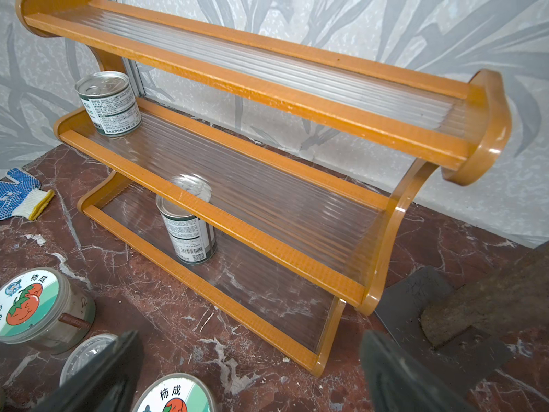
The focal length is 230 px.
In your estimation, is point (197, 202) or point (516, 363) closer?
point (197, 202)

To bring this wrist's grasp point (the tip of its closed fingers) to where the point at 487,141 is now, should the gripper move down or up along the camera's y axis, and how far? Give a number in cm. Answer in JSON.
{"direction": "up", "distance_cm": 8.5}

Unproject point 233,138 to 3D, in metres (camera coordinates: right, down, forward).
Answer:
(-0.066, -0.099, 0.359)

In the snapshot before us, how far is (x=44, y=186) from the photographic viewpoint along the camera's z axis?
1.513 feet

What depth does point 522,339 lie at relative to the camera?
390mm

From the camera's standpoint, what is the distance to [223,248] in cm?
41.3

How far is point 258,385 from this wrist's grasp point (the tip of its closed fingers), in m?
0.28

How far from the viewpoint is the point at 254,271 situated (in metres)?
0.40

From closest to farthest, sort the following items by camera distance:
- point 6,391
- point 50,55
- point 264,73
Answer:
1. point 264,73
2. point 6,391
3. point 50,55

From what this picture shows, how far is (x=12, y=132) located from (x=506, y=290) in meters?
0.95

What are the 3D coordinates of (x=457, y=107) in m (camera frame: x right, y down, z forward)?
(0.140, -0.071, 0.195)

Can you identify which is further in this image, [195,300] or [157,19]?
[195,300]

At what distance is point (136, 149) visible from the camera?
0.33 metres

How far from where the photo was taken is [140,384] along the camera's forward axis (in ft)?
0.95

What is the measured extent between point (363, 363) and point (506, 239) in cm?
57.8

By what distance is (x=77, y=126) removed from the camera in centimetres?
34.4

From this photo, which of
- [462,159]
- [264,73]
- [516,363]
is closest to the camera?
[462,159]

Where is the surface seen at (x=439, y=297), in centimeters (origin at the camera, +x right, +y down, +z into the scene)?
(26.8, 14.0, 41.0)

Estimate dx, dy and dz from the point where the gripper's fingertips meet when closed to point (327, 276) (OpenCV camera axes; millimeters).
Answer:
(62, 15, 146)

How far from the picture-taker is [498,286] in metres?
0.28

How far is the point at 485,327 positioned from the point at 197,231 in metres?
0.37

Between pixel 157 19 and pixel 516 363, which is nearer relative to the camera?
pixel 157 19

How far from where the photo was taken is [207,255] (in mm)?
381

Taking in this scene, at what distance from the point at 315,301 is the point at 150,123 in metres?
0.39

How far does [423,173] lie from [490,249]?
1.227 feet

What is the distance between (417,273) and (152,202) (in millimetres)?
521

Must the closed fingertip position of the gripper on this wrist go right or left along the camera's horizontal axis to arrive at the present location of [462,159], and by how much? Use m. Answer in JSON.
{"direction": "right", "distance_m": 0.120}
